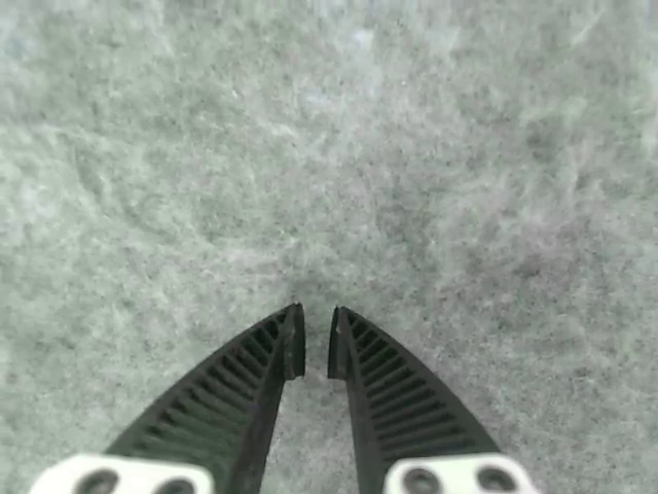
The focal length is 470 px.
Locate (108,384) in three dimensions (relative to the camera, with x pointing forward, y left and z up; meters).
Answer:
(0.125, 0.057, -0.038)

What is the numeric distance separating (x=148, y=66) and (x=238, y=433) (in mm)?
94

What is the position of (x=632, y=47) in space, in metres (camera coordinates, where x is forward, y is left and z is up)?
(0.134, -0.089, 0.055)

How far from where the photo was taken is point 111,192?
0.402ft

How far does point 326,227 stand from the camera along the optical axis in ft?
0.42

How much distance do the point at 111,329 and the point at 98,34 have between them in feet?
0.25

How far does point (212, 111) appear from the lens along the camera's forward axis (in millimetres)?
124

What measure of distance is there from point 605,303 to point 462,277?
0.04 m

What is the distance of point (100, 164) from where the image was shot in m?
0.12

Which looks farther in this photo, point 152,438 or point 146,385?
point 146,385

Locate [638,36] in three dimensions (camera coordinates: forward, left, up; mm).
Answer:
(134, -91, 58)

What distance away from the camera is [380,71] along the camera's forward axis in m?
0.13

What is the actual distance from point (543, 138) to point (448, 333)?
2.42 inches

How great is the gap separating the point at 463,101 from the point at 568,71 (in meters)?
0.03

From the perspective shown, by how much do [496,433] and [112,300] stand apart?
0.376 ft

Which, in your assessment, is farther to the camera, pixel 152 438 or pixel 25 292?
pixel 25 292

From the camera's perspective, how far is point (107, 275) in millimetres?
123

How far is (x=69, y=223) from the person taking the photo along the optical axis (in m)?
0.12

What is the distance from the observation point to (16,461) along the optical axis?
12.3 centimetres

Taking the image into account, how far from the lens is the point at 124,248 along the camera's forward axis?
0.405 feet

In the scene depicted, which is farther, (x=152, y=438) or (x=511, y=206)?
(x=511, y=206)
